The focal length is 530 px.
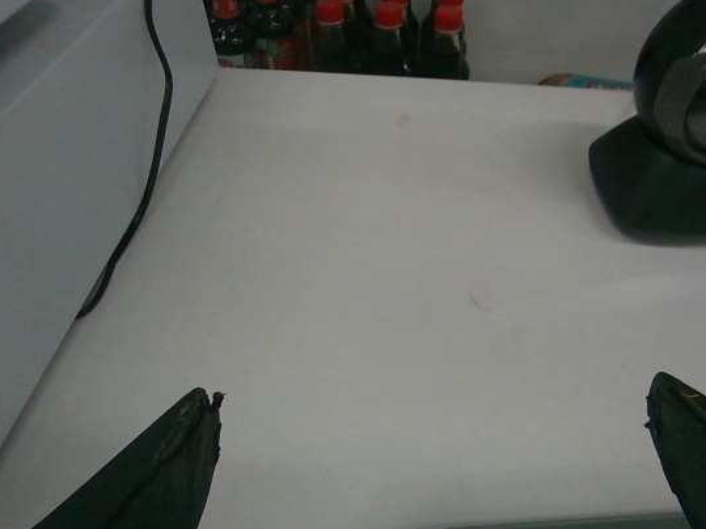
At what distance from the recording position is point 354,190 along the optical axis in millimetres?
359

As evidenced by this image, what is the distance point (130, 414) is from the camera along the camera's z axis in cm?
25.2

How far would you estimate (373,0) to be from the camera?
0.827 m

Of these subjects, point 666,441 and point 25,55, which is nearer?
point 666,441

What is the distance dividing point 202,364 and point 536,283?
18.7 centimetres

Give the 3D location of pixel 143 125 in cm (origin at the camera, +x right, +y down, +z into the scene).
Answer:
(-12.7, -8.5, 32.9)

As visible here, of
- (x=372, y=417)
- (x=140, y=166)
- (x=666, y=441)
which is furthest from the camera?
(x=140, y=166)

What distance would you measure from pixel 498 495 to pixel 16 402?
8.44 inches

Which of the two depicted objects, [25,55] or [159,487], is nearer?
[159,487]

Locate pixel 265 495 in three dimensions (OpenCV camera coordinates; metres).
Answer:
(-0.037, 0.098, 0.222)

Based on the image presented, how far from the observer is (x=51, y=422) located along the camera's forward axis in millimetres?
251

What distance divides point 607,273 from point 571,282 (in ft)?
0.077

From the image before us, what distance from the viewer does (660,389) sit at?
0.308 feet

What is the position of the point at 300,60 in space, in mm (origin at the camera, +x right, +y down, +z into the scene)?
(-77, -298, 786)

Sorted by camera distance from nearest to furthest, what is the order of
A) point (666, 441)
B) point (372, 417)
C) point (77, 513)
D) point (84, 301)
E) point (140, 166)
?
point (77, 513) < point (666, 441) < point (372, 417) < point (84, 301) < point (140, 166)

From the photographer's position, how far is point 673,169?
291 millimetres

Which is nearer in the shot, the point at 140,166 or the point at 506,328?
the point at 506,328

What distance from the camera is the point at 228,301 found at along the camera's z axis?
29.7cm

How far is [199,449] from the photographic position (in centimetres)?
9.1

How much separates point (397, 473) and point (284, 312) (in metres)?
0.108

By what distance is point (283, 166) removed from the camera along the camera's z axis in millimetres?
379

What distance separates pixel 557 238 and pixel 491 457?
152 millimetres

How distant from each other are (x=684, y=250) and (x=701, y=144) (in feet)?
0.215
